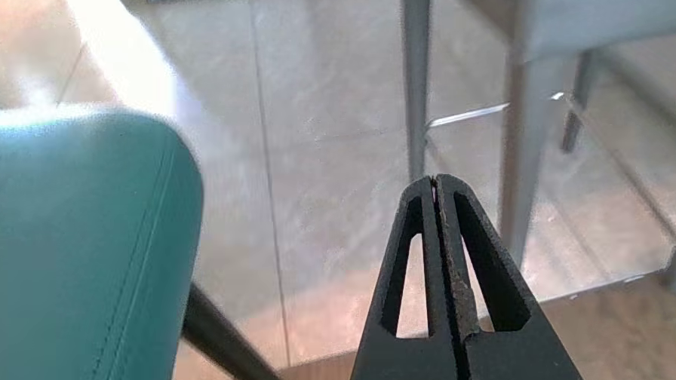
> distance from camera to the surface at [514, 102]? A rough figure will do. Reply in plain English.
Maybe 51 cm.
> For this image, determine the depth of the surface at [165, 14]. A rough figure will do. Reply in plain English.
It's about 197 cm away.
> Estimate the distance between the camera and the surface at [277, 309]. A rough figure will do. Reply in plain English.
It's roughly 94 cm from the lens.
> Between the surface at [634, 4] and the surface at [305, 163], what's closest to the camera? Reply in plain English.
The nearer one is the surface at [634, 4].
